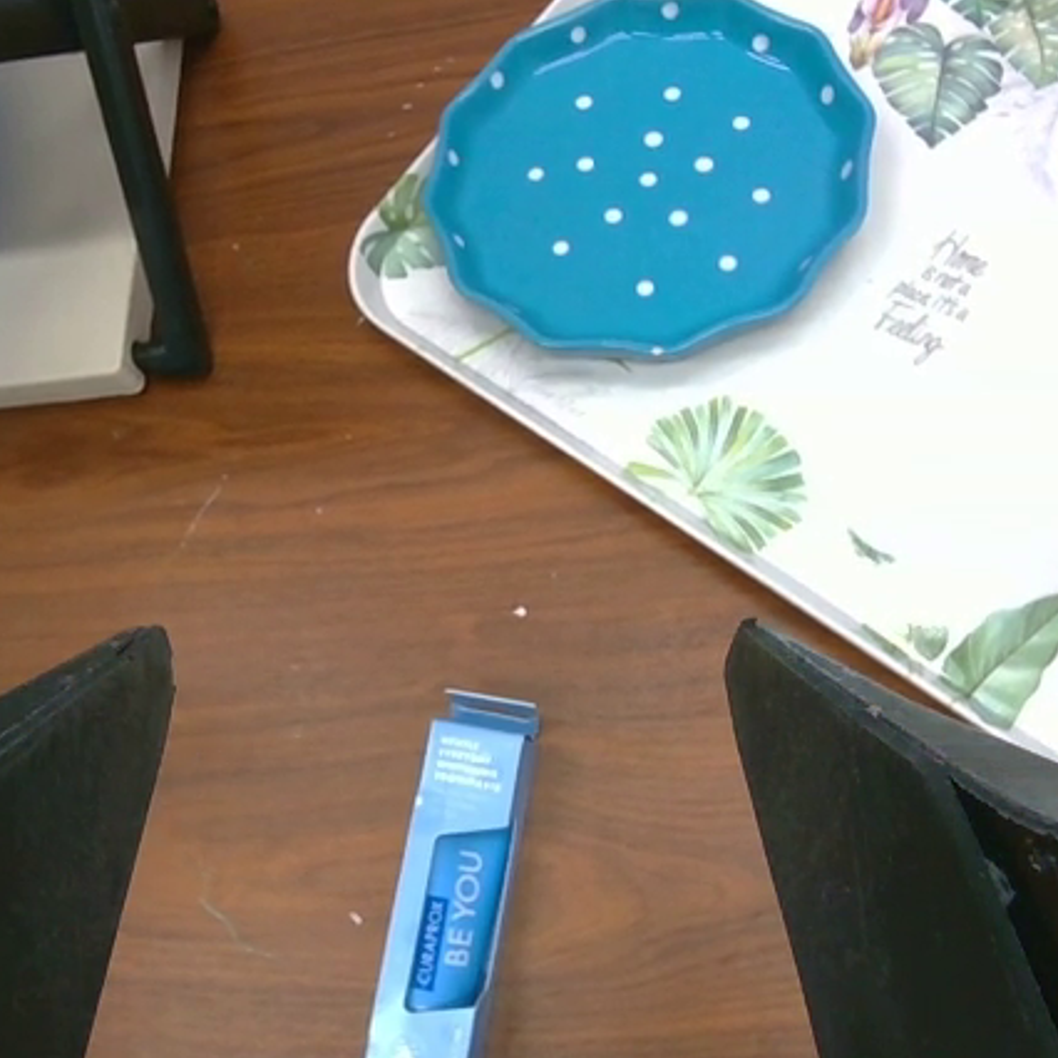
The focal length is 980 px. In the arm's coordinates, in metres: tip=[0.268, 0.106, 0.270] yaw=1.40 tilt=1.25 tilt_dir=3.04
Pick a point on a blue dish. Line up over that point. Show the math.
Blue dish: at (651, 172)
Spot straight below the gripper: (594, 800)
Offset right in the picture ≈ 0.042 m
Offset up in the picture ≈ 0.273 m
Picture right, in the arm's axes = (cos(yaw), sin(yaw)) = (cos(1.40), sin(1.40)) = (0.170, 0.985)
Picture up, in the arm's axes = (-sin(yaw), cos(yaw)) = (-0.985, 0.170)
Move = offset right × picture right + offset up × picture up = 0.042 × (0.170, 0.985) + 0.273 × (-0.985, 0.170) = (-0.262, 0.088) m
Target = tip + move = (0.268, 0.106) + (-0.262, 0.088) = (0.006, 0.194) m
Distance to move = √((-0.262)² + 0.088²) = 0.276 m
Already lined up (within 0.02 m)? 0.276 ≥ 0.02, so no
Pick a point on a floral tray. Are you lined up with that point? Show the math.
Floral tray: at (967, 450)
Spot straight below the gripper: (594, 800)
Offset right in the picture ≈ 0.155 m
Offset up in the picture ≈ 0.129 m
Picture right, in the arm's axes = (cos(yaw), sin(yaw)) = (cos(1.40), sin(1.40)) = (0.170, 0.985)
Picture up, in the arm's axes = (-sin(yaw), cos(yaw)) = (-0.985, 0.170)
Move = offset right × picture right + offset up × picture up = 0.155 × (0.170, 0.985) + 0.129 × (-0.985, 0.170) = (-0.101, 0.175) m
Target = tip + move = (0.268, 0.106) + (-0.101, 0.175) = (0.167, 0.281) m
Distance to move = √((-0.101)² + 0.175²) = 0.202 m
Lined up (within 0.02 m)? 0.202 ≥ 0.02, so no
